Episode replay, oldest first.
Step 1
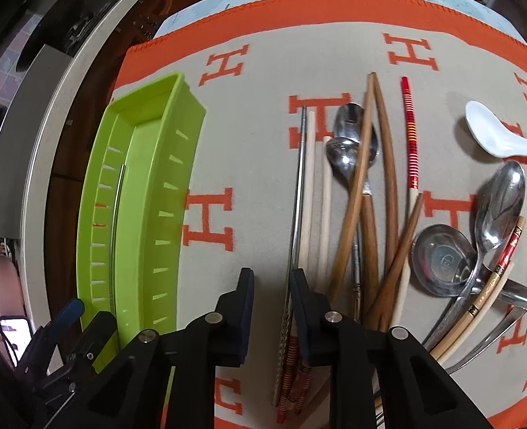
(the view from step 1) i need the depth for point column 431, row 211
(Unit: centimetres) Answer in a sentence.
The range from the camera to point column 431, row 211 is 10.9 cm.
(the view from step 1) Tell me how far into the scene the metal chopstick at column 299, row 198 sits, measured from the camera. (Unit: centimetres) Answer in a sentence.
The distance between the lens and the metal chopstick at column 299, row 198 is 13.9 cm.
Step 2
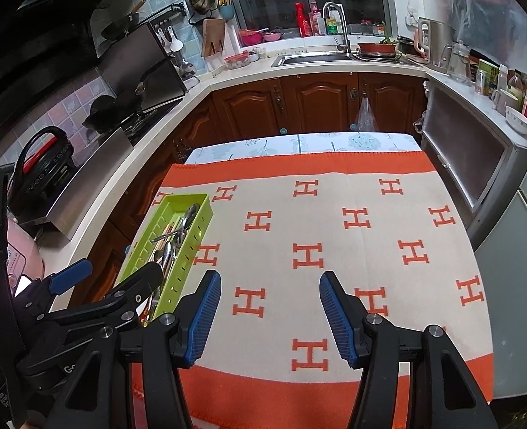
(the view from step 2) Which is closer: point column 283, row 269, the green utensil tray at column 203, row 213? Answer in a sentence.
Comparing how far point column 283, row 269 and the green utensil tray at column 203, row 213 are from the camera, the nearer is point column 283, row 269.
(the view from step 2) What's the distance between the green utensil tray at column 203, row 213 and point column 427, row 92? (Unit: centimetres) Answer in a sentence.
From the green utensil tray at column 203, row 213 to point column 427, row 92 it is 113.1 cm.
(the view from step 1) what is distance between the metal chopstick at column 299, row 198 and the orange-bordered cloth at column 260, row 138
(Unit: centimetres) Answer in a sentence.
The real-world distance between the metal chopstick at column 299, row 198 and the orange-bordered cloth at column 260, row 138 is approximately 5.5 cm.
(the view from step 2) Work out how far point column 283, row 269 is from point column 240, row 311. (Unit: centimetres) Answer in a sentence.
Point column 283, row 269 and point column 240, row 311 are 9.1 cm apart.
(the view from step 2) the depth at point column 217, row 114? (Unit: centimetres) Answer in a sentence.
The camera is separated from point column 217, row 114 by 106.8 cm.
